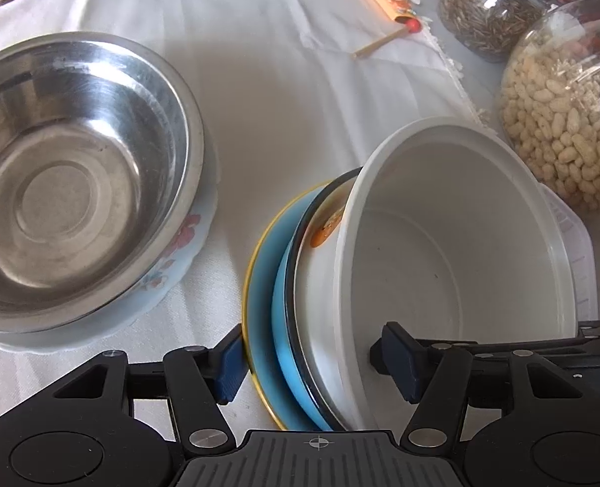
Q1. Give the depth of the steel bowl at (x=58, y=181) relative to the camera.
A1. about 19.0 cm

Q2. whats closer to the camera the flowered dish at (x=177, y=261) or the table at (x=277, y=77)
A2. the flowered dish

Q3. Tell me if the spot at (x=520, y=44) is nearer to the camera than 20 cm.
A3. nope

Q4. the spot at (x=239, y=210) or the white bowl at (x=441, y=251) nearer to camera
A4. the white bowl at (x=441, y=251)

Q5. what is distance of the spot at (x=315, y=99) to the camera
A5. about 29.9 cm

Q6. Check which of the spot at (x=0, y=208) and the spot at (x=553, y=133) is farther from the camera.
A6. the spot at (x=553, y=133)

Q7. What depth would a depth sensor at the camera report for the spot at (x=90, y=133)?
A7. about 20.0 cm

